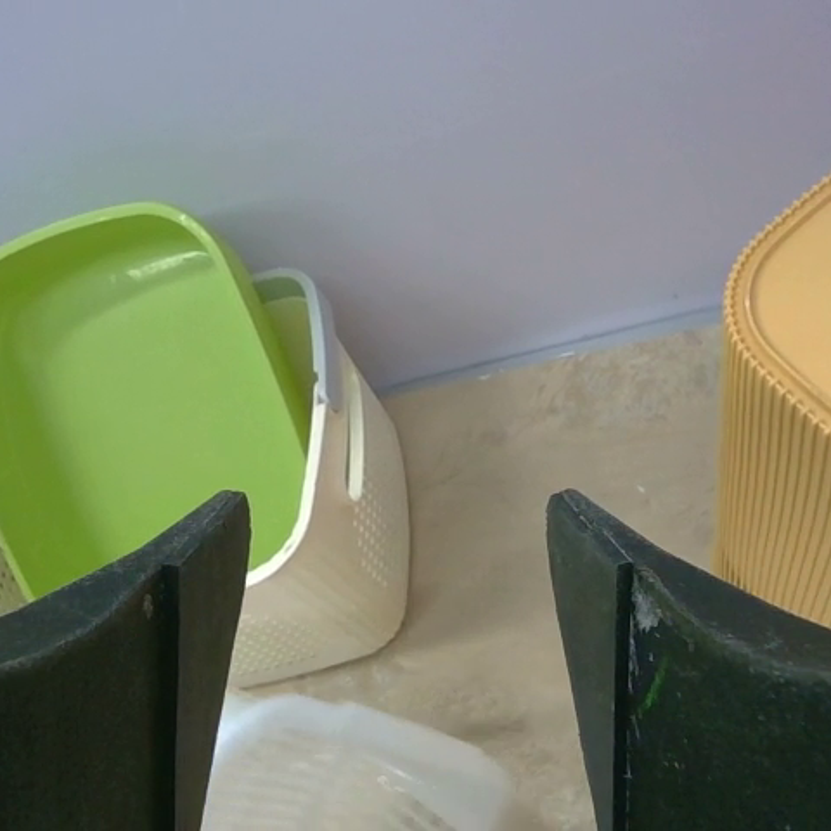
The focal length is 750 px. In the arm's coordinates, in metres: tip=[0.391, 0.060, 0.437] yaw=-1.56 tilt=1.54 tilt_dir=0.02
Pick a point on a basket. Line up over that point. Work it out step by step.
Basket: pixel (328, 589)
Going straight down, the gripper lands at: (553, 693)
Gap right in the image ≈ -0.172 m
Gap up in the image ≈ 0.134 m
Image right, in the arm's axes = (cos(yaw), sin(yaw)) = (cos(-1.56), sin(-1.56)) = (0.011, -1.000)
Image up, in the arm's axes = (-sin(yaw), cos(yaw)) = (1.000, 0.011)
Move = gap right · image right + gap up · image up = -0.172 · (0.011, -1.000) + 0.134 · (1.000, 0.011) = (0.132, 0.173) m
New position = tip + move = (0.391, 0.060) + (0.132, 0.173) = (0.523, 0.233) m
Length of the move = √(0.132² + 0.173²) = 0.218 m
Lined up before the move (within 0.02 m)? 0.218 ≥ 0.02, so no
